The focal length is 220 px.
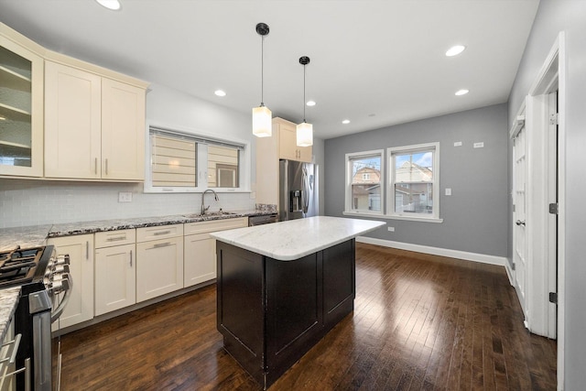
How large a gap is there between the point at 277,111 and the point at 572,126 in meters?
3.45

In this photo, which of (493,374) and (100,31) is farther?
(100,31)

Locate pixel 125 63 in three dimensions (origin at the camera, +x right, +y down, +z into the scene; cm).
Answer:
(-184, -145, 243)

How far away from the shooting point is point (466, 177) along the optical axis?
3.90 metres

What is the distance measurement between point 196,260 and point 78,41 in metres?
2.48

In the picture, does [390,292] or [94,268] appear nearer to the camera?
[94,268]

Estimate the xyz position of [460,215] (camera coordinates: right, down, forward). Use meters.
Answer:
(2.99, 0.36, 3.96)

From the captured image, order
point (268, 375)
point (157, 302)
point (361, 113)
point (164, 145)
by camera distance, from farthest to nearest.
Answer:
point (361, 113)
point (164, 145)
point (157, 302)
point (268, 375)

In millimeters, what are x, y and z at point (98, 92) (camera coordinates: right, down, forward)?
(-1949, -1027, 2217)

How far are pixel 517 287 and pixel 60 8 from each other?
5.15m

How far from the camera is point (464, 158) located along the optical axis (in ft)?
12.8

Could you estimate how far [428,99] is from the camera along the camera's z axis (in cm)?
339

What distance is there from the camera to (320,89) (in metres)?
3.07

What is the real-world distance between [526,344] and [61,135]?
4.39m

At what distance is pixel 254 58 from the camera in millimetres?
2348

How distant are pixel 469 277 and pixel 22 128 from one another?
5231mm

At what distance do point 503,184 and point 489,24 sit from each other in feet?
8.91

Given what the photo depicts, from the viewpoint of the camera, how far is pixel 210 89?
3.04 m

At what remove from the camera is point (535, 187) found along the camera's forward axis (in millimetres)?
1906

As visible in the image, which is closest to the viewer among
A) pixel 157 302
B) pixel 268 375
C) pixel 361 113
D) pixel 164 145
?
pixel 268 375

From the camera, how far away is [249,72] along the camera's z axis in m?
2.63

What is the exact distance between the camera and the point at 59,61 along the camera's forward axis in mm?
1994

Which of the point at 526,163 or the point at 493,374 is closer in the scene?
the point at 493,374
